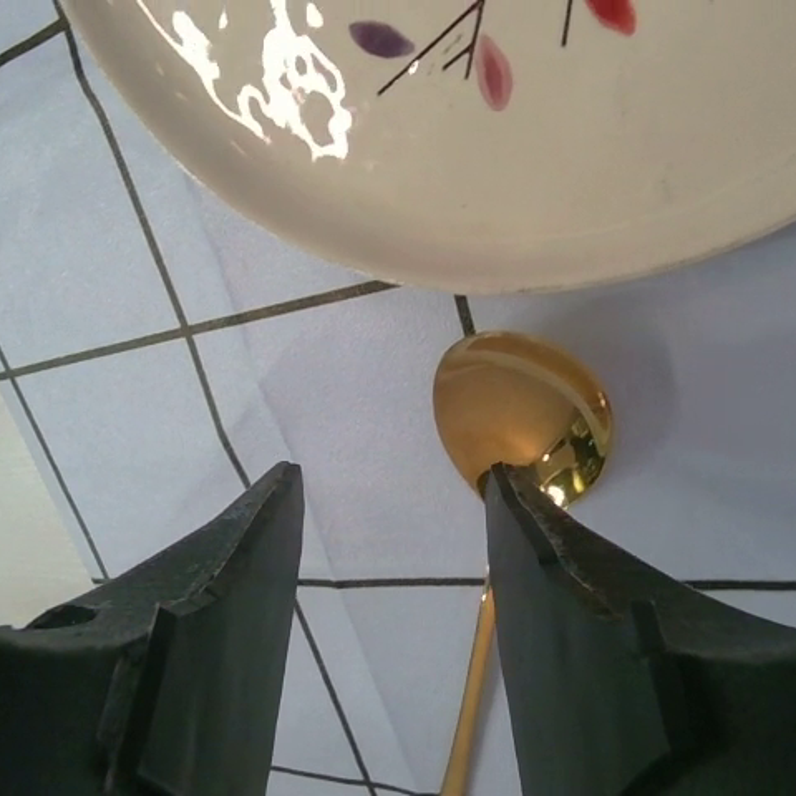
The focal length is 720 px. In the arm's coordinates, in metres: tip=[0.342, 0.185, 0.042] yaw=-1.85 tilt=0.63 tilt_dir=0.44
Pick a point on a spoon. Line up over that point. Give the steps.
Spoon: at (518, 408)
Where the gripper would land: (447, 422)
Error right in the image ~ 0.022 m
Error up in the image ~ 0.016 m
Image right, in the arm's axes = (cos(yaw), sin(yaw)) = (cos(-1.85), sin(-1.85)) = (-0.276, -0.961)
Image up, in the arm's axes = (-sin(yaw), cos(yaw)) = (0.961, -0.276)
Move = error right * image right + error up * image up = 0.022 * (-0.276, -0.961) + 0.016 * (0.961, -0.276) = (0.009, -0.026) m
New position = tip + move = (0.342, 0.185) + (0.009, -0.026) = (0.351, 0.159) m
Length of the move = sqrt(0.009**2 + (-0.026)**2) = 0.028 m
Already lined up (within 0.02 m)? 0.028 >= 0.02, so no
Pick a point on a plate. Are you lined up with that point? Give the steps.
Plate: at (624, 131)
Where the gripper would land: (447, 422)
Error right in the image ~ 0.035 m
Error up in the image ~ 0.068 m
Image right, in the arm's axes = (cos(yaw), sin(yaw)) = (cos(-1.85), sin(-1.85)) = (-0.276, -0.961)
Image up, in the arm's axes = (-sin(yaw), cos(yaw)) = (0.961, -0.276)
Move = error right * image right + error up * image up = 0.035 * (-0.276, -0.961) + 0.068 * (0.961, -0.276) = (0.056, -0.052) m
New position = tip + move = (0.342, 0.185) + (0.056, -0.052) = (0.398, 0.133) m
Length of the move = sqrt(0.056**2 + (-0.052)**2) = 0.076 m
Lined up (within 0.02 m)? 0.076 >= 0.02, so no
